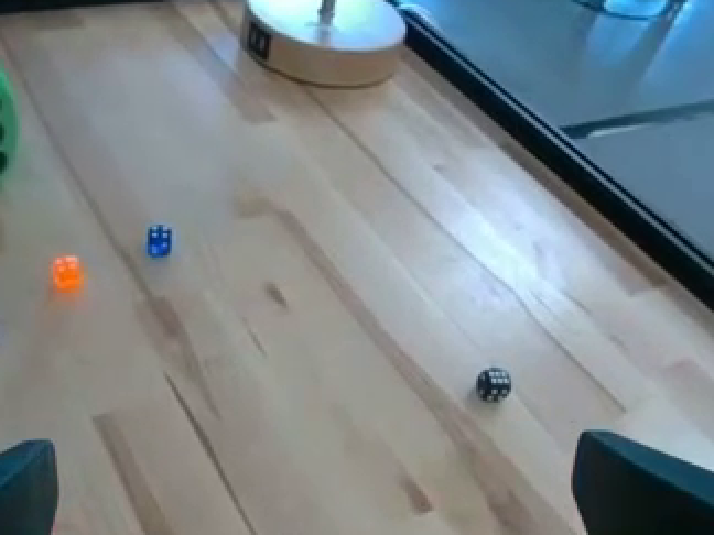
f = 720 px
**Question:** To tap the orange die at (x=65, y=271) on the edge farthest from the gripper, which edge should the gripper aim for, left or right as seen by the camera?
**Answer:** left

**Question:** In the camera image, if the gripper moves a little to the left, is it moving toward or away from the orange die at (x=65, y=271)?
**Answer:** toward

